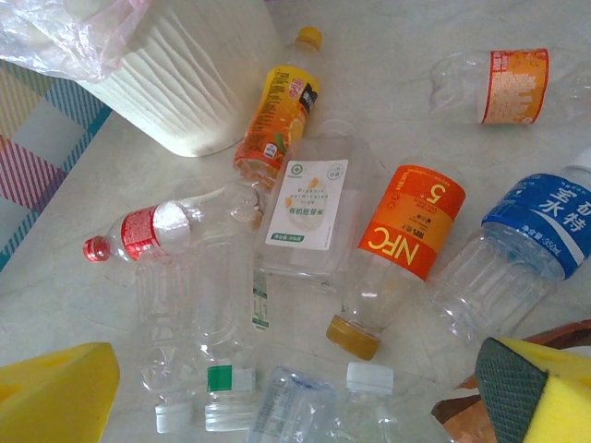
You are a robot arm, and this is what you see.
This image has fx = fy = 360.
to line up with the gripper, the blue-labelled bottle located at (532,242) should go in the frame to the left.
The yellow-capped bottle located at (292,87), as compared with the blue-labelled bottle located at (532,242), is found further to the left in the image.
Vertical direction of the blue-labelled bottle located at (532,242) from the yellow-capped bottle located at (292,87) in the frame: down
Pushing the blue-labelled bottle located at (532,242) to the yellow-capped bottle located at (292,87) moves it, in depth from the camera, farther
